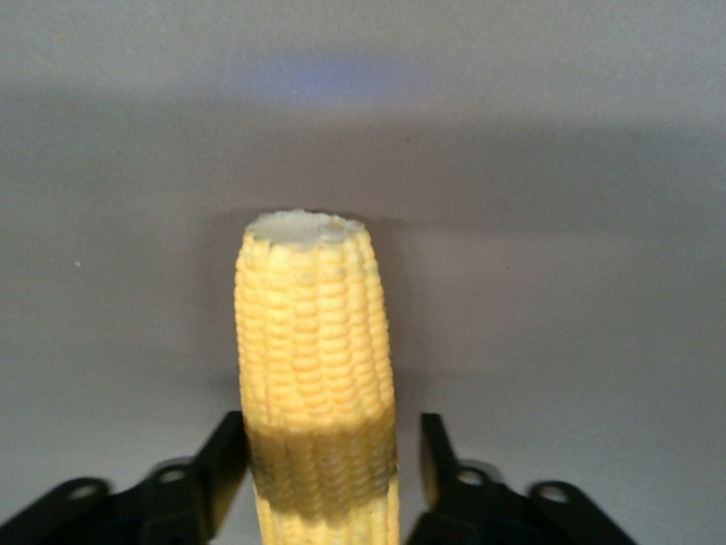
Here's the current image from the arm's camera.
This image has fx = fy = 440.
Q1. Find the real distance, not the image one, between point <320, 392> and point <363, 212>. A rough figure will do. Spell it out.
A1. Six centimetres

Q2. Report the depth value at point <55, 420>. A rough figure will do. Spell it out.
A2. Seventeen centimetres

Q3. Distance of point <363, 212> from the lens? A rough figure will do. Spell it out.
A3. Fourteen centimetres

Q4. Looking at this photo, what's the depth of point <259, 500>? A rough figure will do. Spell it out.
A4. Fourteen centimetres

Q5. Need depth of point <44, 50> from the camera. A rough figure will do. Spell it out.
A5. Twelve centimetres

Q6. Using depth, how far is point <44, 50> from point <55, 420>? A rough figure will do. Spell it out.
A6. Fourteen centimetres

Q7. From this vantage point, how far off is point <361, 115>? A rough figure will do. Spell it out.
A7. Twelve centimetres

